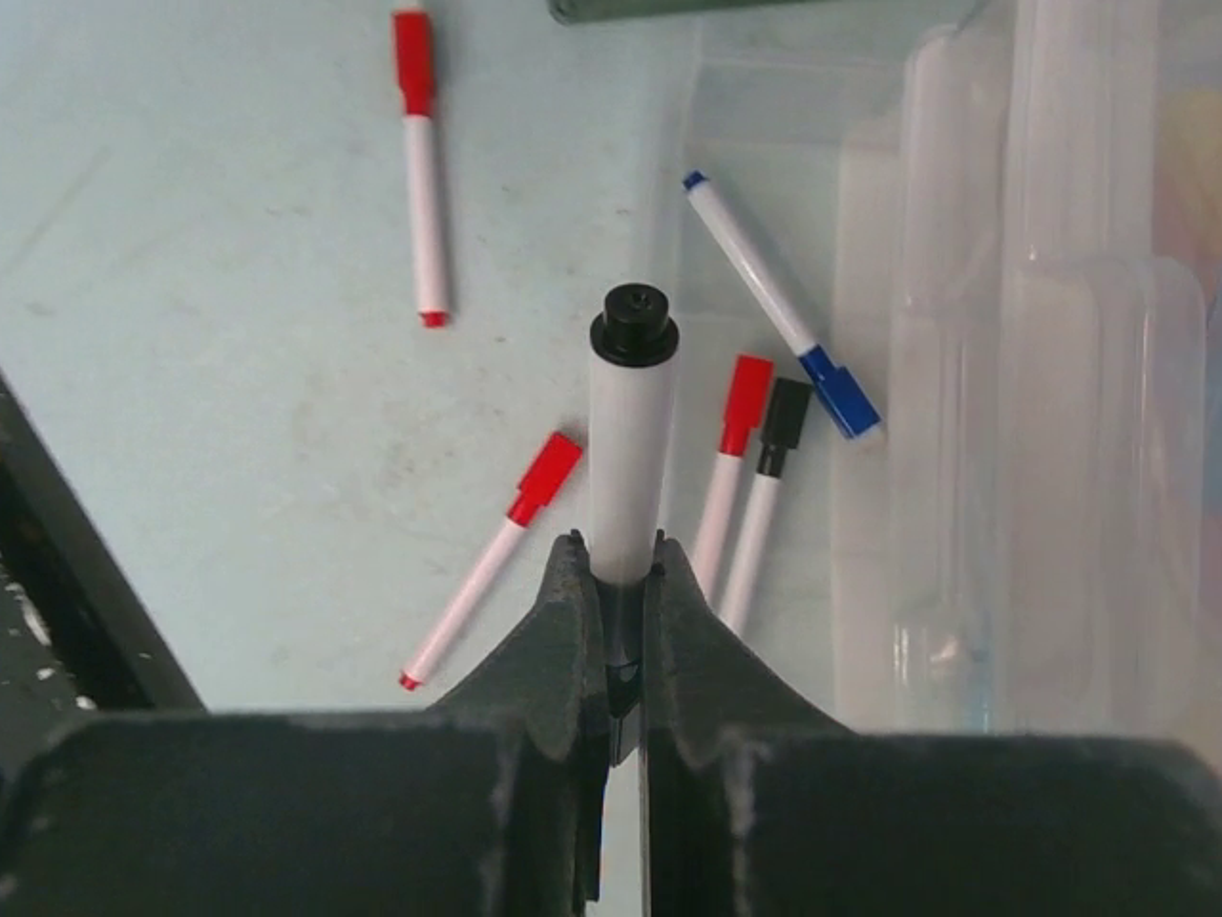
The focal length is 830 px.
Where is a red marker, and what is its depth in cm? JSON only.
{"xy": [755, 371], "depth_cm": 27.6}
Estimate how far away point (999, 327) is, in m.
0.166
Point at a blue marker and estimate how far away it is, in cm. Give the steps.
Position in the image: (839, 390)
Edge pixels: (689, 174), (867, 432)
Size in the image = √((867 − 689)² + (432 − 174)²) = 313 px
Physical size ≈ 10.6 cm
Depth = focal length × physical size / size in the image = 830 × 10.6 / 313 = 28.1 cm
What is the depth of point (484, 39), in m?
0.287
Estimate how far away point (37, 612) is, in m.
0.292
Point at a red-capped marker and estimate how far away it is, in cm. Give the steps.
Position in the image: (547, 476)
Edge pixels: (405, 688), (570, 440)
Size in the image = √((570 − 405)² + (688 − 440)²) = 298 px
Physical size ≈ 10.5 cm
Depth = focal length × physical size / size in the image = 830 × 10.5 / 298 = 29.2 cm
